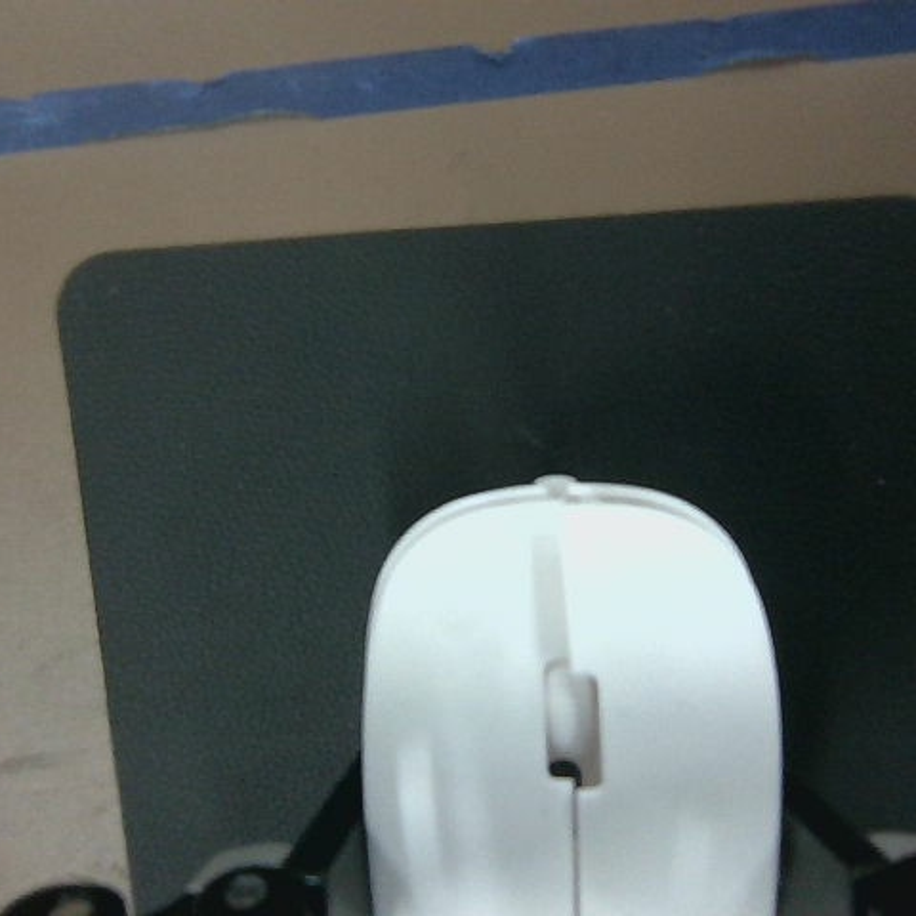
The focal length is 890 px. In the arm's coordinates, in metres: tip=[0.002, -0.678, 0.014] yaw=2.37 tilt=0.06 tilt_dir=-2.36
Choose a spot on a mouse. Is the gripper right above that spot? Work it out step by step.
Mouse: at (571, 714)
Where the gripper would land: (557, 777)
Error right in the image ≈ 0.000 m
Error up in the image ≈ 0.025 m
Image right, in the arm's axes = (cos(yaw), sin(yaw)) = (cos(2.37), sin(2.37)) = (-0.717, 0.697)
Image up, in the arm's axes = (-sin(yaw), cos(yaw)) = (-0.697, -0.717)
Move = error right * image right + error up * image up = 0.000 * (-0.717, 0.697) + 0.025 * (-0.697, -0.717) = (-0.017, -0.018) m
New position = tip + move = (0.002, -0.678) + (-0.017, -0.018) = (-0.015, -0.696) m
Length of the move = sqrt((-0.017)^2 + (-0.018)^2) = 0.025 m
Lined up (within 0.02 m)? 0.025 >= 0.02, so no
